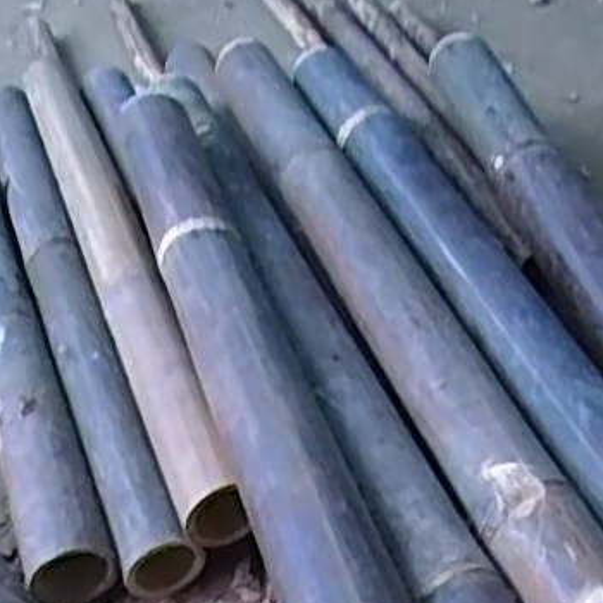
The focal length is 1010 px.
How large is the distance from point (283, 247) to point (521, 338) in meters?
0.208

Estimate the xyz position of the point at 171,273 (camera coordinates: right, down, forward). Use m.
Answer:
(-0.089, -0.019, 0.697)

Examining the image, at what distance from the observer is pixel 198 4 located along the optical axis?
1329 mm

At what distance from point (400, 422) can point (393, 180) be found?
9.38 inches

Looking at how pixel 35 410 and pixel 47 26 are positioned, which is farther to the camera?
pixel 47 26

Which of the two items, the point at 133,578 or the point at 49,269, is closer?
the point at 133,578

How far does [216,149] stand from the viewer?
2.817 feet

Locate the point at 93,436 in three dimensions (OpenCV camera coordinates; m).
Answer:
(-0.141, 0.092, 0.695)

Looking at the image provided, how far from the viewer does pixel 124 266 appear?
0.784 meters

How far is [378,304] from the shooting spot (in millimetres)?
689

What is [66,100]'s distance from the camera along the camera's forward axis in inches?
39.55

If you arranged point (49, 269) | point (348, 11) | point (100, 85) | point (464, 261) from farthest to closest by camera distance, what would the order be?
point (348, 11)
point (100, 85)
point (49, 269)
point (464, 261)

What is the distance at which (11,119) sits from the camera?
1034mm

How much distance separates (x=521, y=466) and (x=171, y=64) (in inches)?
26.59

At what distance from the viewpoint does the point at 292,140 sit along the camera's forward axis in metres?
0.843

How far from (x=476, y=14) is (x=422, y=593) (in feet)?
2.939

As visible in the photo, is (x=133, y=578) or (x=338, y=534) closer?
(x=338, y=534)

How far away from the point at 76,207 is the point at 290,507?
1.440 ft

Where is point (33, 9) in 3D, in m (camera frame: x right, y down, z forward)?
(-0.348, -0.380, 1.327)

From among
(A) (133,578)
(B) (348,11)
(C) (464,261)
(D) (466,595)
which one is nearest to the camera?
(D) (466,595)

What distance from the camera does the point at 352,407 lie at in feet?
2.043

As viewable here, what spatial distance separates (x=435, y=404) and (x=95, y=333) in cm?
27.6

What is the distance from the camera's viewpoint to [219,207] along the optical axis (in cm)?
74.6
